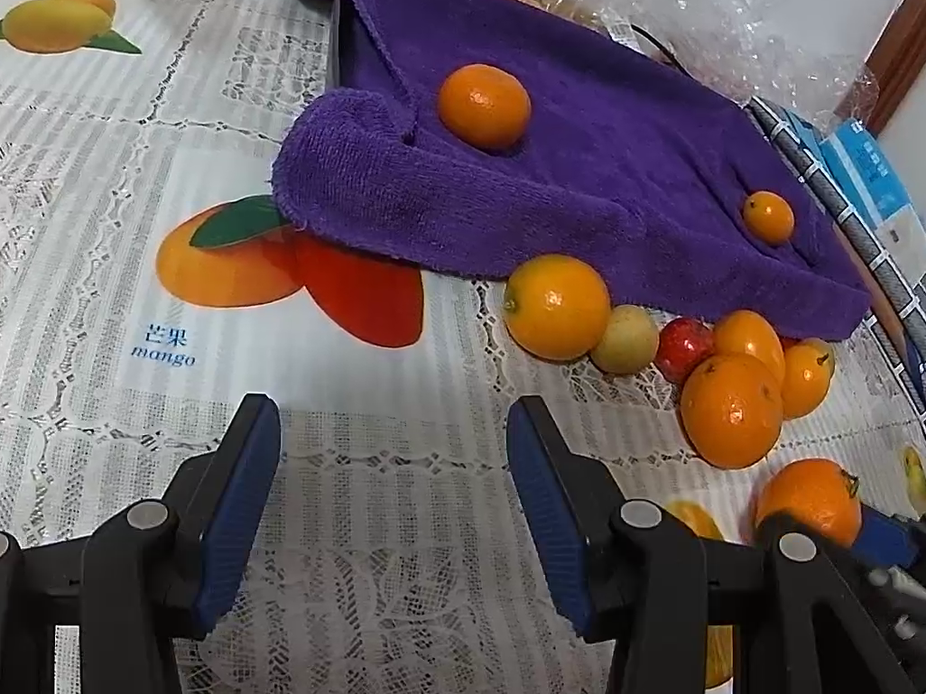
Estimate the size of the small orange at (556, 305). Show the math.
Actual span ≈ 3.2 cm
Edge pixels: (550, 359), (563, 255)
Span in the image = √((563 − 550)² + (359 − 255)²) = 105 px
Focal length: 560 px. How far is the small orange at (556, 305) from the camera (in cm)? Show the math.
Depth = focal length × actual span / span in the image = 560 × 3.2 / 105 = 17.1 cm
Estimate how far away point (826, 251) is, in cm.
28.1
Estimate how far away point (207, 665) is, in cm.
8.6
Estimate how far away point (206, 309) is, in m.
0.146
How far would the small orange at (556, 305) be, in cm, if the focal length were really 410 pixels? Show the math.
Depth = focal length × actual span / span in the image = 410 × 3.2 / 105 = 12.5 cm
